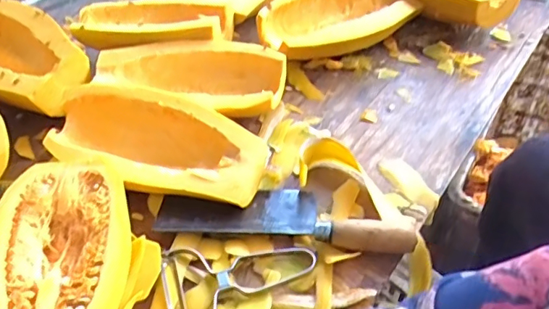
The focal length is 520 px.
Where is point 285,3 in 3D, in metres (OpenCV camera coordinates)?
(0.017, -0.223, 0.762)

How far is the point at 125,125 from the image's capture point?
0.60m

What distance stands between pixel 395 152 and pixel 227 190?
21.7cm

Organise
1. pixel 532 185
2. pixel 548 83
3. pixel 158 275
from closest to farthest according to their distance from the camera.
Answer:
pixel 532 185 < pixel 158 275 < pixel 548 83

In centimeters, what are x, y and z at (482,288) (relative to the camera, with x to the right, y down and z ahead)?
(11.4, 7.4, 28.4)

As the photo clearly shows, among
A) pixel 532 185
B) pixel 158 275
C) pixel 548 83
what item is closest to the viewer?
pixel 532 185

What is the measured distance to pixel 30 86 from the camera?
625mm

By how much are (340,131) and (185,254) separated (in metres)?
0.26

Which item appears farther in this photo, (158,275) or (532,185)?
(158,275)

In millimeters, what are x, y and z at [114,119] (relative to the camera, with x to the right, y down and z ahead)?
(-189, -41, 606)

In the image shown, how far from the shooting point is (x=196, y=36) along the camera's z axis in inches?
27.46

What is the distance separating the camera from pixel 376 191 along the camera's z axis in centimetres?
56.7

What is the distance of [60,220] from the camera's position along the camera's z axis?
504 millimetres

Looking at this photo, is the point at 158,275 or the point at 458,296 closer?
the point at 458,296

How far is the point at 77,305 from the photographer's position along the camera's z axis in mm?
435

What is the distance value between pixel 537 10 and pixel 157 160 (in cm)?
67.0

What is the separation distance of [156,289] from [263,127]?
0.27 metres

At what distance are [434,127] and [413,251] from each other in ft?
0.69

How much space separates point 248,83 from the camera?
26.88 inches

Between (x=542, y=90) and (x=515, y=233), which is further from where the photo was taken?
(x=542, y=90)

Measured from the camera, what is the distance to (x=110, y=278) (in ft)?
1.48

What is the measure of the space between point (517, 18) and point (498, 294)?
2.250ft

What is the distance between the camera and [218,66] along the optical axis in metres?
0.69
